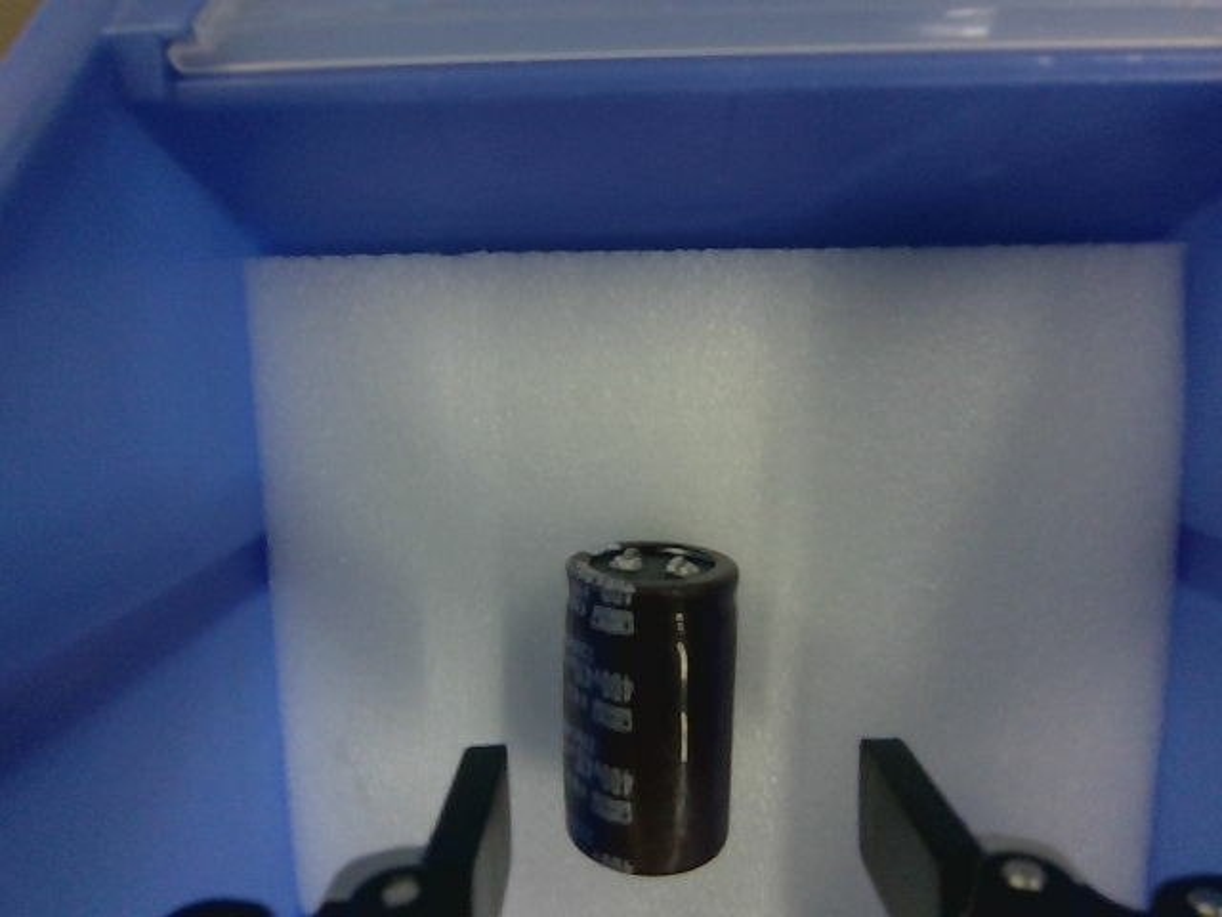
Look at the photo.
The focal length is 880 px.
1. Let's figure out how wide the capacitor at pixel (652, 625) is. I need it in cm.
Approx. 3.1cm.
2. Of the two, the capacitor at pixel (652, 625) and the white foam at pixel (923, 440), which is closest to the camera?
The capacitor.
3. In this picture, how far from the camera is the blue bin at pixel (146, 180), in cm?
Approx. 14.5cm.
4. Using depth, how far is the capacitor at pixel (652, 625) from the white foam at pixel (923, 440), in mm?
Approx. 73mm.
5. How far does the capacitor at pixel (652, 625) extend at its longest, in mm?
Approx. 60mm.
